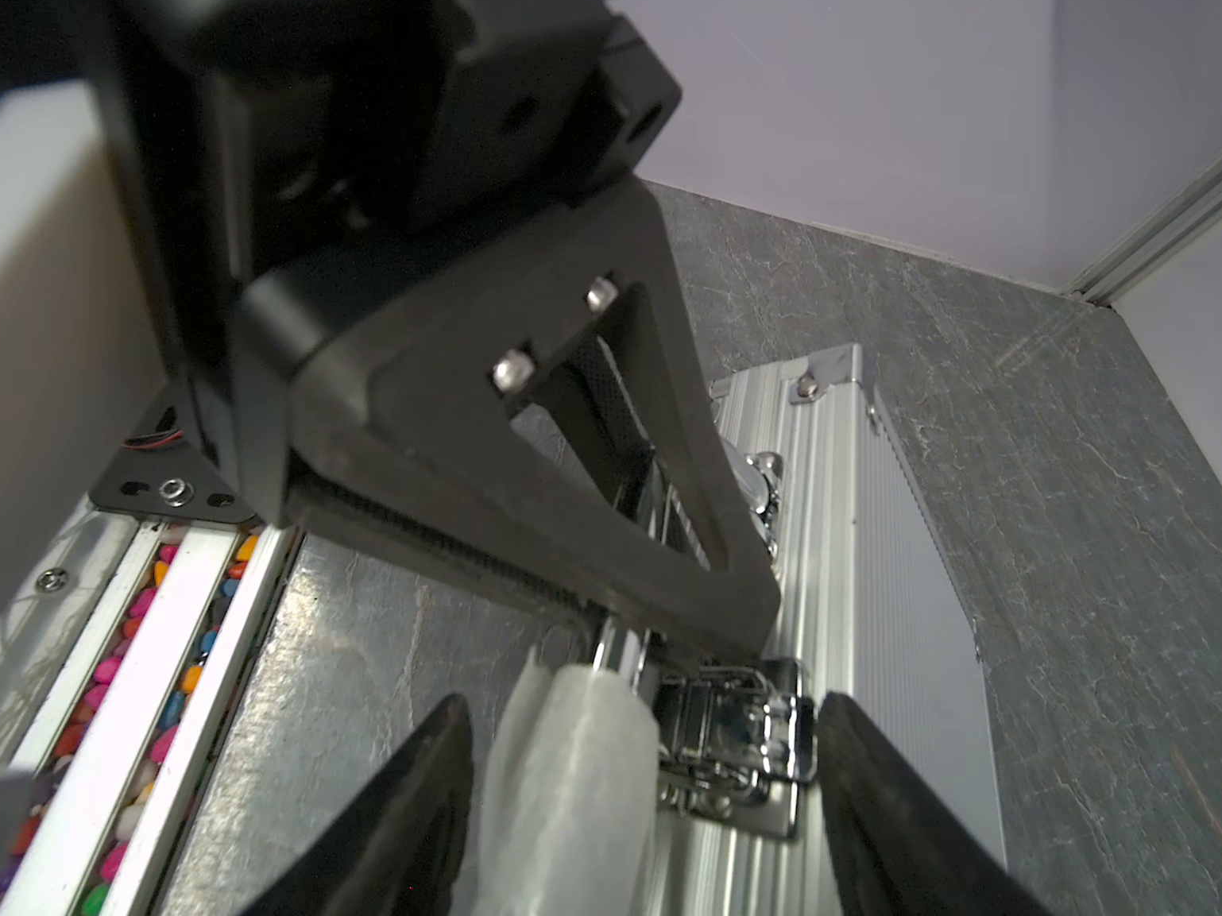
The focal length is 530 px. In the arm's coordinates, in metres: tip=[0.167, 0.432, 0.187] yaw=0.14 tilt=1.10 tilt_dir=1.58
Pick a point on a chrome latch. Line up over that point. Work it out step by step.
Chrome latch: at (733, 715)
Where the gripper would land: (643, 730)
Gap right in the picture ≈ 0.018 m
Gap up in the picture ≈ 0.004 m
Picture right, in the arm's axes = (cos(yaw), sin(yaw)) = (cos(0.14), sin(0.14)) = (0.990, 0.140)
Picture up, in the arm's axes = (-sin(yaw), cos(yaw)) = (-0.140, 0.990)
Move = gap right × picture right + gap up × picture up = 0.018 × (0.990, 0.140) + 0.004 × (-0.140, 0.990) = (0.017, 0.006) m
New position = tip + move = (0.167, 0.432) + (0.017, 0.006) = (0.184, 0.438) m
Distance to move = √(0.017² + 0.006²) = 0.018 m
Lined up before the move (within 0.02 m)? 0.018 < 0.02, so yes
